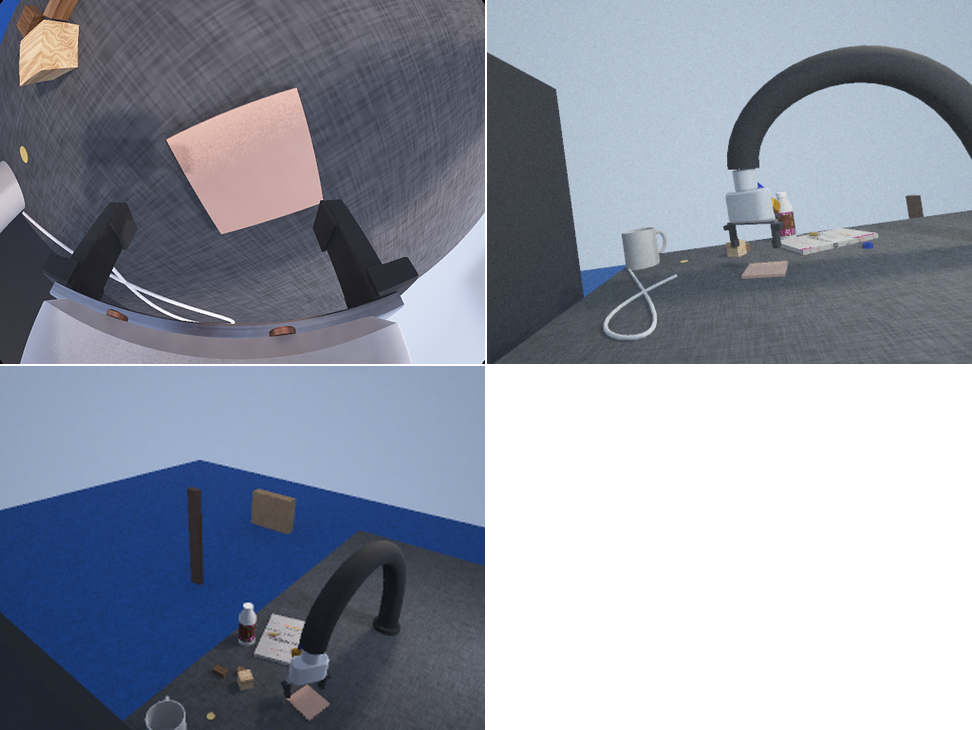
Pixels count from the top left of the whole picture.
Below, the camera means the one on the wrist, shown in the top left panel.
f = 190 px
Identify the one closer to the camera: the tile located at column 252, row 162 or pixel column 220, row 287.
the tile located at column 252, row 162
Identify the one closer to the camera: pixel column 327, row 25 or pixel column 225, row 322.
pixel column 327, row 25
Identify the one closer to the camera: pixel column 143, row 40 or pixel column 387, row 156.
pixel column 143, row 40
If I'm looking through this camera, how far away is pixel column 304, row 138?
4.2 in
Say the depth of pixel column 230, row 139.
4.2 in
